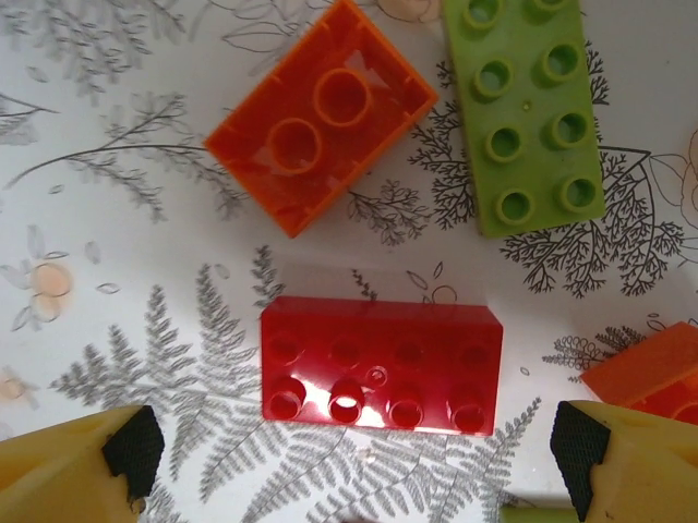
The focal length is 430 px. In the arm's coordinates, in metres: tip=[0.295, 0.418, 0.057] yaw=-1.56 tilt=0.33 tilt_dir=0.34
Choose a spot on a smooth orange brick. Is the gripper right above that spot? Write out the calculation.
Smooth orange brick: pixel (343, 97)
Going straight down, the gripper lands at: (364, 385)
Error right in the image ~ -0.004 m
Error up in the image ~ 0.073 m
Image right, in the arm's axes = (cos(yaw), sin(yaw)) = (cos(-1.56), sin(-1.56)) = (0.011, -1.000)
Image up, in the arm's axes = (-sin(yaw), cos(yaw)) = (1.000, 0.011)
Move = error right * image right + error up * image up = -0.004 * (0.011, -1.000) + 0.073 * (1.000, 0.011) = (0.073, 0.005) m
Target = tip + move = (0.295, 0.418) + (0.073, 0.005) = (0.368, 0.423) m
Distance to move = sqrt(0.073**2 + 0.005**2) = 0.073 m
Lined up (within 0.02 m)? 0.073 >= 0.02, so no
